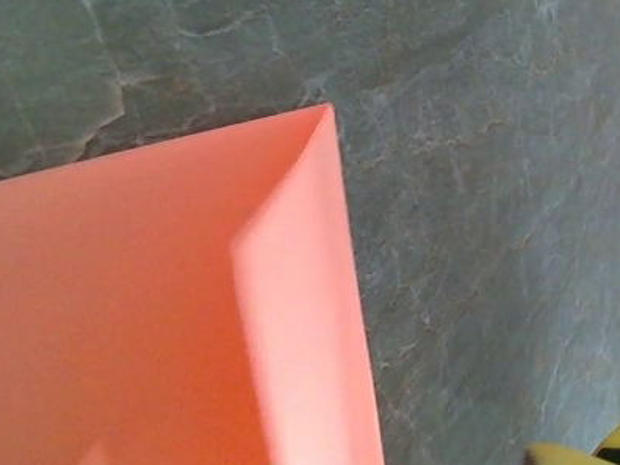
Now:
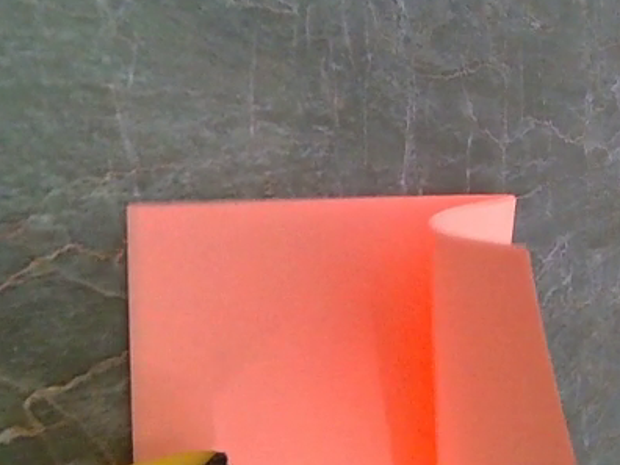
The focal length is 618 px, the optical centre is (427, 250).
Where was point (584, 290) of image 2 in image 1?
[371, 144]
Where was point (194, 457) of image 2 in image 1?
moved
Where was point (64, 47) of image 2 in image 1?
out of view
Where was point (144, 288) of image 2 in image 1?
out of view
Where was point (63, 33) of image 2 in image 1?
out of view
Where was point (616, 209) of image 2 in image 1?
[391, 31]
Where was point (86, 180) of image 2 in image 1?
out of view
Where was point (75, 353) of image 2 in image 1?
out of view
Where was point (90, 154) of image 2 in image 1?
out of view
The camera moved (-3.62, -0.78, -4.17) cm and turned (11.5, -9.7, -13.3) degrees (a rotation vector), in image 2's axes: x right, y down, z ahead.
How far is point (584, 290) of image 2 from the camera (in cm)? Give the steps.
In image 1: (371, 144)
Lens distortion: small
Corrected for the turn = (371, 144) rotated by (-11.5, 9.7, 13.3) degrees = (487, 270)
Disparity in x = 487 - 584 = -97 px
Pixels from centre = 487 - 427 = 60 px
Depth = (focal length · move right - pixels from centre · move ahead) / disparity = (618 · (-3.62) - 60 · (-4.17)) / (-97) = (-2237.16 - (-250.2)) / (-97) = -1986.96 / (-97) = 20.5 cm
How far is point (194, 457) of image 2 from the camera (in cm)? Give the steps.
In image 1: it moved, so can't triangulate
Estimated depth ≈ 8.7 cm
